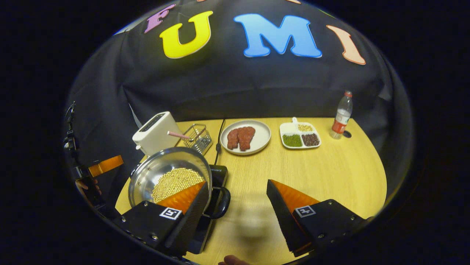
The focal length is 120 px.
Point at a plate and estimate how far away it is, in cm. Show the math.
Position in the image: (261, 137)
Edges: (220, 137), (270, 137)
Apparent size = 270 - 220 = 50 px
True size ≈ 20.5 cm
Distance = focal length * true size / apparent size = 120 * 20.5 / 50 = 49.2 cm
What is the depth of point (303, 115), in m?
0.52
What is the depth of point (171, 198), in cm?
9.2
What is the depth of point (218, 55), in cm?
39.9
